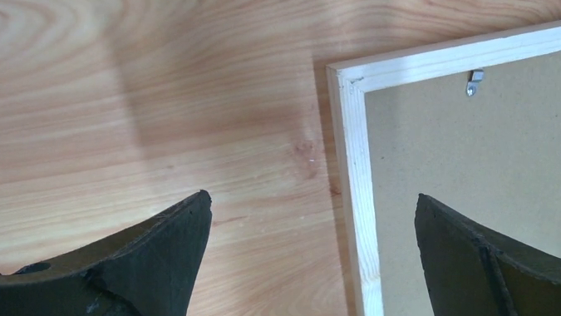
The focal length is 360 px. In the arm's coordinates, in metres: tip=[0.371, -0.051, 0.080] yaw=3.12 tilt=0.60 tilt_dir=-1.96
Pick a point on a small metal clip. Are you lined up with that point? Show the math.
Small metal clip: pixel (478, 74)
Where the gripper would land if lowered straight down: (284, 150)
Offset right in the image ≈ 0.115 m
Offset up in the image ≈ 0.044 m
Image right, in the arm's axes = (cos(yaw), sin(yaw)) = (cos(3.12), sin(3.12)) = (-1.000, 0.022)
Image up, in the arm's axes = (-sin(yaw), cos(yaw)) = (-0.022, -1.000)
Move = offset right × image right + offset up × image up = 0.115 × (-1.000, 0.022) + 0.044 × (-0.022, -1.000) = (-0.116, -0.041) m
Target = tip + move = (0.371, -0.051) + (-0.116, -0.041) = (0.255, -0.092) m
Distance to move = √((-0.116)² + (-0.041)²) = 0.123 m
Lined up (within 0.02 m)? 0.123 ≥ 0.02, so no
